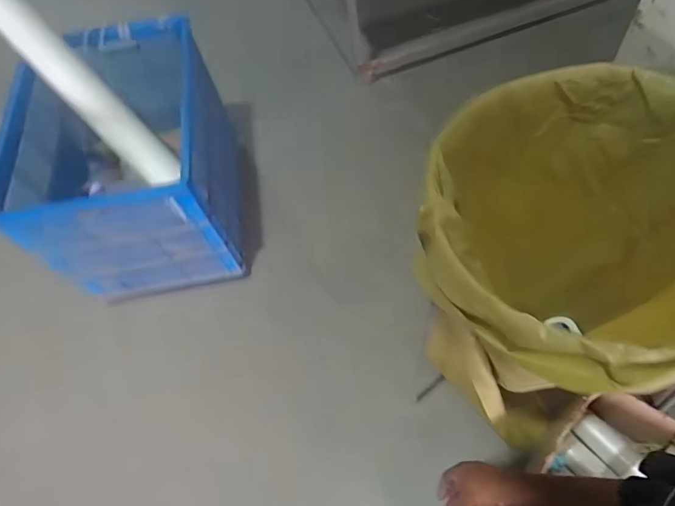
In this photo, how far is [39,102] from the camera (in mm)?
1676

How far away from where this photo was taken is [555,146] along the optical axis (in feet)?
3.21

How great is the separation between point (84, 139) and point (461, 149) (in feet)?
5.11

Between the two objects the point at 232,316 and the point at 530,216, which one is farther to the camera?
the point at 232,316

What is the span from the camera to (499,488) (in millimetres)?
530

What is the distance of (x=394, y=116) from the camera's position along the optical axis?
200.6cm

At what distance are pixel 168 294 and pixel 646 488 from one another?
1.77 metres

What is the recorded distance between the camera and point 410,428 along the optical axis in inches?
55.73

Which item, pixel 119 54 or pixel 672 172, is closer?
pixel 672 172

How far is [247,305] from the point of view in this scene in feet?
6.24

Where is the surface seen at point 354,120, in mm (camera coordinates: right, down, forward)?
(89, -600, 2124)

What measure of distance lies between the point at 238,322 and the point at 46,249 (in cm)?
70.2

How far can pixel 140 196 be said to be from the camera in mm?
1454

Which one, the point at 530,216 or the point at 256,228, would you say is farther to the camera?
the point at 256,228

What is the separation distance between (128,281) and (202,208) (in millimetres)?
497

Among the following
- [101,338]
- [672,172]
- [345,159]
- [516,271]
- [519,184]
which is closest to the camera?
[672,172]

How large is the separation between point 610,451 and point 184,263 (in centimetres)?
153.4

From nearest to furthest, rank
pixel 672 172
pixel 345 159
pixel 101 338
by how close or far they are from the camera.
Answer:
pixel 672 172 → pixel 101 338 → pixel 345 159

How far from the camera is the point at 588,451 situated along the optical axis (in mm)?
1238

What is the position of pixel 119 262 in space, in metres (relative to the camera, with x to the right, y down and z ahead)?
(-0.724, 0.040, 1.613)

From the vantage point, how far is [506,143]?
3.389 ft

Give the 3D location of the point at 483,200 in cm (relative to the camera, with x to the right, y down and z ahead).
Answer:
(43.9, -15.7, 131.6)

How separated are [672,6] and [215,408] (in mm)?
1642
